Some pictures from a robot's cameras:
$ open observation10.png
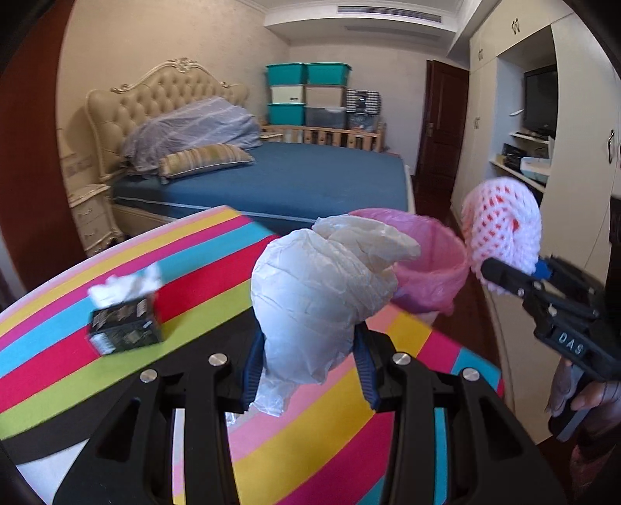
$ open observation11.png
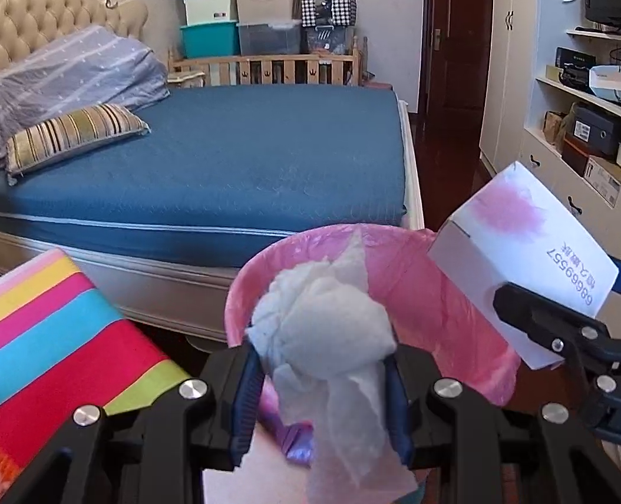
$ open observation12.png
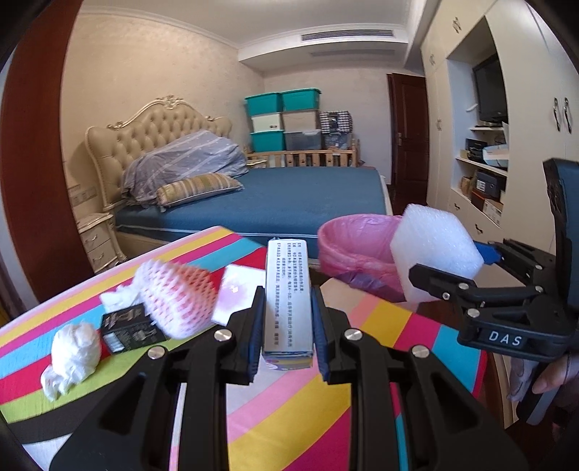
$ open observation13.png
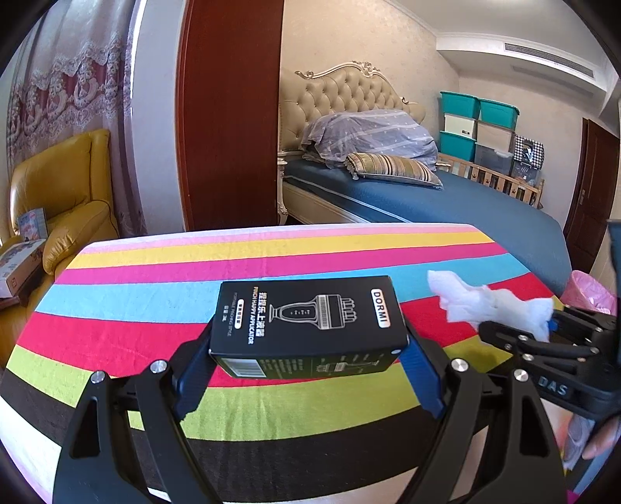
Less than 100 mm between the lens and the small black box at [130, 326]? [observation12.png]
No
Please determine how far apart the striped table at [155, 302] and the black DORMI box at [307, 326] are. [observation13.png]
Approximately 206 mm
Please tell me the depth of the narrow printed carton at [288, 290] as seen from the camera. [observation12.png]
Approximately 115 mm
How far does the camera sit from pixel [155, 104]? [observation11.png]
Approximately 1679 mm
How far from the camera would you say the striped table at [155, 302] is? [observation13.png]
Approximately 216 mm
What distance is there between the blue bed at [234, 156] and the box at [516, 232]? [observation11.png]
Approximately 902 mm
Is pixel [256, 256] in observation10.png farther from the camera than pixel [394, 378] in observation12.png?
Yes
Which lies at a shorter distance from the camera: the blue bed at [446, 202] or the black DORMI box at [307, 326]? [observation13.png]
The black DORMI box
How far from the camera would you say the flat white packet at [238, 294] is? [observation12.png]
Approximately 224 mm
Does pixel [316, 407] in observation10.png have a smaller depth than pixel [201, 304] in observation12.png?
Yes
